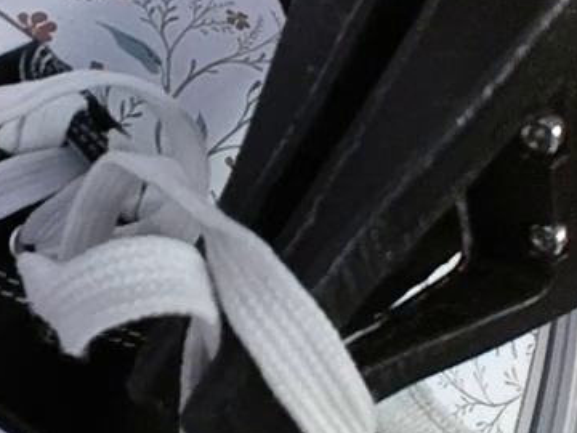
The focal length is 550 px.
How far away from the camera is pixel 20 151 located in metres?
0.109

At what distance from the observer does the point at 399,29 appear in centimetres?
8.7

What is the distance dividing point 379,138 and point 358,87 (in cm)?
1.6

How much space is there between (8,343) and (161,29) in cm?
15.5

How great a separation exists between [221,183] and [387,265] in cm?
13.6

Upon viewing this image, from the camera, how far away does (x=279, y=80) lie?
3.39 inches

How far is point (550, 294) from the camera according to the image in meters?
0.093

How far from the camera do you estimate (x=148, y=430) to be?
0.387 feet

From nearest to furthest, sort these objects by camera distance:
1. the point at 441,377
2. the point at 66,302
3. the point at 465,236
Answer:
the point at 66,302 → the point at 465,236 → the point at 441,377

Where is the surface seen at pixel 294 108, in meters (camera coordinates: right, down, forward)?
(0.001, -0.016, 0.081)

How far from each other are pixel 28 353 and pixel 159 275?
6.5cm

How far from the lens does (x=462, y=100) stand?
2.56 inches

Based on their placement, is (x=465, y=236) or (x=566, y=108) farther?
(x=465, y=236)

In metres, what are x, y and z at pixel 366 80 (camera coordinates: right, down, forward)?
(0.012, -0.021, 0.083)

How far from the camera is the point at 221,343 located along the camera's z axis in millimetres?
66

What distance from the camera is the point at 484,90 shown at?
0.064 meters

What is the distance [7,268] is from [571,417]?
0.310 m

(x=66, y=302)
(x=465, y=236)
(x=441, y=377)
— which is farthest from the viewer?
(x=441, y=377)

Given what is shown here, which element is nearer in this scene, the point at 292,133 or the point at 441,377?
the point at 292,133

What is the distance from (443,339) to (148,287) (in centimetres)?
4.8

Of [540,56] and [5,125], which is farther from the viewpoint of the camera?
[5,125]

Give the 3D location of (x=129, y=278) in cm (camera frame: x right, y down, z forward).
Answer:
(-1.8, 0.7, 6.2)

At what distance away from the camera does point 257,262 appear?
0.207 ft
